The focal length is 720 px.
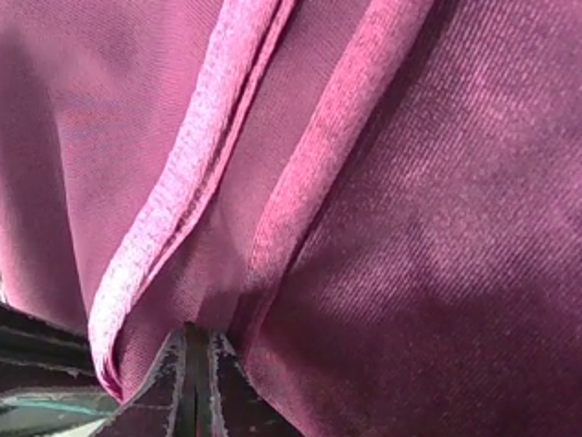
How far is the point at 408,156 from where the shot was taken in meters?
0.098

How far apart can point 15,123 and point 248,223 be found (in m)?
0.074

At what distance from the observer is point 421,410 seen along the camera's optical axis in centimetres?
11.1

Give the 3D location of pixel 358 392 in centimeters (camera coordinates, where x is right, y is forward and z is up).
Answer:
(1.1, 11.8, -2.8)

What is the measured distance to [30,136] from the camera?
6.43 inches

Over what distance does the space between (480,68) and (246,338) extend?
0.219ft

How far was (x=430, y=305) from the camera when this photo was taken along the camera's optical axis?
0.104m

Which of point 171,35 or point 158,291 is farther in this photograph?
point 158,291

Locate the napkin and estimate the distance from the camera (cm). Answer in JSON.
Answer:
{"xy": [507, 173], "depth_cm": 9.0}

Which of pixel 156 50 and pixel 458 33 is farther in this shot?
pixel 156 50

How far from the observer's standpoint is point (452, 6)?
0.087 meters

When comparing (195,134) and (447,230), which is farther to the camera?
(195,134)

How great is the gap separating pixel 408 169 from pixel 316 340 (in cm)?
3.7

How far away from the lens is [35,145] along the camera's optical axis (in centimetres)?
16.4

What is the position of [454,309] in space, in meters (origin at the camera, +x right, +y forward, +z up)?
(0.022, 0.101, -0.013)

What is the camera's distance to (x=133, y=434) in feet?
0.292

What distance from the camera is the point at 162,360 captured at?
0.407 feet
